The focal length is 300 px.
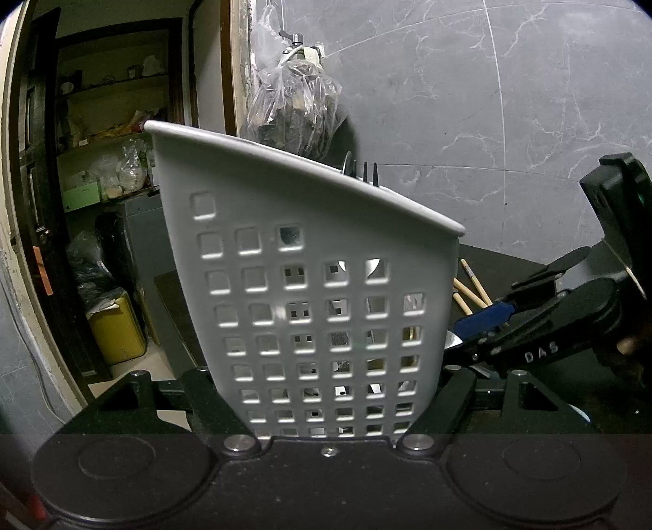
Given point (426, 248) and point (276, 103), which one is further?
point (276, 103)

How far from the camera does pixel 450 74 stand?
403mm

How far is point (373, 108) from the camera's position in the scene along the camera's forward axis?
22.08 inches

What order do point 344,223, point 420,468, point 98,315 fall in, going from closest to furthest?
1. point 420,468
2. point 344,223
3. point 98,315

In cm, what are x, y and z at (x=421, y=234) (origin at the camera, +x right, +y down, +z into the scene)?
(2.2, -1.1, 7.0)

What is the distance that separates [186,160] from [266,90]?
1.794ft

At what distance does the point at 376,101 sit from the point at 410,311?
60.3 centimetres

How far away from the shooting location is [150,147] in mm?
1539

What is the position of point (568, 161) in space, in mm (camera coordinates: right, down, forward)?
(342, -168, 309)

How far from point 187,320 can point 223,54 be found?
0.814 meters

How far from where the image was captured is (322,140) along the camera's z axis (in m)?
0.549

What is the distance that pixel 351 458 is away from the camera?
5.3cm

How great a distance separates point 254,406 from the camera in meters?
0.090

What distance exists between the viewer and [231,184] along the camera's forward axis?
66 mm

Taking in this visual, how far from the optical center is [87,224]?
53.85 inches

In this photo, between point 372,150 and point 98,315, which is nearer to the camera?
point 372,150

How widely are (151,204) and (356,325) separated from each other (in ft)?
3.610
